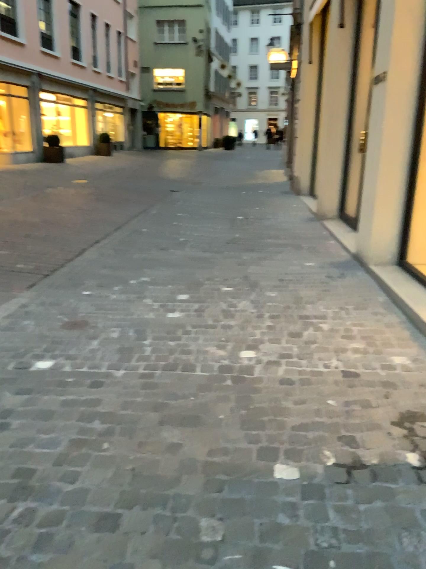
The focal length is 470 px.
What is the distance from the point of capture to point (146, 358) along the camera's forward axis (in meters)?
2.79

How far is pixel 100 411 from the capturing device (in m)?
2.26

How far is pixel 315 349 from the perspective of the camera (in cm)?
289

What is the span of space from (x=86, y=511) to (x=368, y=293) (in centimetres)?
286

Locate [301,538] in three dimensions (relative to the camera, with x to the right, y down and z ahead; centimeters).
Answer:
(29, 84, 153)

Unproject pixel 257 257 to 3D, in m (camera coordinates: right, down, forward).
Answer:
(0.48, -0.21, 4.99)

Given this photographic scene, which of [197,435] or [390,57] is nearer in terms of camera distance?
[197,435]

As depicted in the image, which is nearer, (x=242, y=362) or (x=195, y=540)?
(x=195, y=540)

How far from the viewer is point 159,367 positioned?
2.69 meters

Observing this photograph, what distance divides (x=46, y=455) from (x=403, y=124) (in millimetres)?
3695

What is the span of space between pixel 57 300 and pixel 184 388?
1.80 metres

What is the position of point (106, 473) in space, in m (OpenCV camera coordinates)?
(-0.41, 0.76, 1.84)

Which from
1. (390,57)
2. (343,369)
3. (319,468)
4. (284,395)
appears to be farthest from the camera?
(390,57)

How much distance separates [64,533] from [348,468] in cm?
106

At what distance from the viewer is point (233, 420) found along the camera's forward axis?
2.18 meters

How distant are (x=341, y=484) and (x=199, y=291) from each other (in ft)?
7.76

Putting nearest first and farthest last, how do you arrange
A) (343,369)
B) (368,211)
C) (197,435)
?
(197,435) → (343,369) → (368,211)

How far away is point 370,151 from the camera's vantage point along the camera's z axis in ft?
14.0

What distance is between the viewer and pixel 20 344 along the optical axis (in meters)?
3.05

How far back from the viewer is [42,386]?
2508 mm

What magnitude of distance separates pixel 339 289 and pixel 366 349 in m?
1.15

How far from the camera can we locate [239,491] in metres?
1.74
